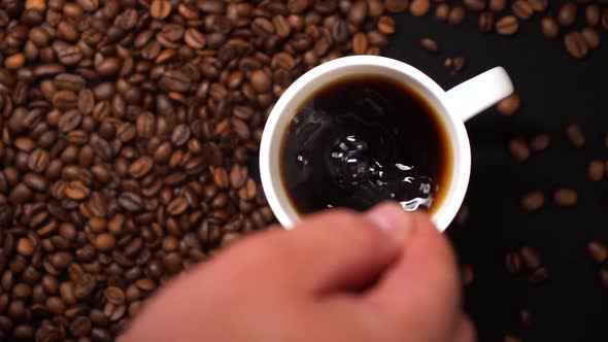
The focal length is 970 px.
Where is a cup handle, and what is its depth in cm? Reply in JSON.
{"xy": [479, 93], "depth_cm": 40.7}
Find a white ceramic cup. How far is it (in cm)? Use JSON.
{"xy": [408, 76], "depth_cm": 40.6}
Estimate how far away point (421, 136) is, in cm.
42.4
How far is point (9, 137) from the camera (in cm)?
47.9
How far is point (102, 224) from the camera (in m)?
0.476
